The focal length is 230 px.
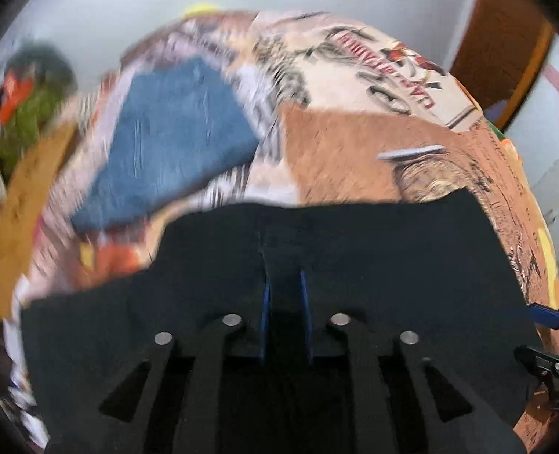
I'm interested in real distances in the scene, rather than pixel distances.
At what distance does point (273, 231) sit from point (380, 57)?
43.4 cm

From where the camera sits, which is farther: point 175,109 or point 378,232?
point 175,109

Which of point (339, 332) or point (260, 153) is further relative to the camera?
point (260, 153)

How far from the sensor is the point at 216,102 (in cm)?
26.0

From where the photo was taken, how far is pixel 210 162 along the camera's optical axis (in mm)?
209

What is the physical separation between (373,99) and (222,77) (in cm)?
22.3

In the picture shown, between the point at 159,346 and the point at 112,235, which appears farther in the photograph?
the point at 112,235

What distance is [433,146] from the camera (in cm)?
22.4

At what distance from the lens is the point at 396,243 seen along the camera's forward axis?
12.6 cm

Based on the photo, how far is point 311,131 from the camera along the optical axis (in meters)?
0.208

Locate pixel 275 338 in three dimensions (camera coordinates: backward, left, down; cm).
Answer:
(-10.1, 0.2, 5.5)

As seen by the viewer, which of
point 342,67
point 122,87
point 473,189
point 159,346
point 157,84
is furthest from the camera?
point 122,87

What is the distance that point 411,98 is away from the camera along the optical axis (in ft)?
0.838

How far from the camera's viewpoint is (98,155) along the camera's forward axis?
0.268m

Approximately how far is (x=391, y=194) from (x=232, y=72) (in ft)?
1.118

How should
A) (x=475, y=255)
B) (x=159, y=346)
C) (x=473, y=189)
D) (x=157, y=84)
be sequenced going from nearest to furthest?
1. (x=159, y=346)
2. (x=475, y=255)
3. (x=473, y=189)
4. (x=157, y=84)

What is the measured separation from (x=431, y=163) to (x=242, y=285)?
9.39 inches

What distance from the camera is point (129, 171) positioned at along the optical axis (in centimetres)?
22.7

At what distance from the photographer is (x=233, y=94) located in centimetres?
26.1

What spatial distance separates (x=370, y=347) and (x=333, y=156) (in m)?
0.177

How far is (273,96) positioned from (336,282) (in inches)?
8.66

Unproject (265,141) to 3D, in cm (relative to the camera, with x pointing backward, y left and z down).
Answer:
(-19.5, 1.3, -7.8)

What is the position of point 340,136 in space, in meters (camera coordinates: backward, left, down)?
(-0.215, -0.063, -0.094)
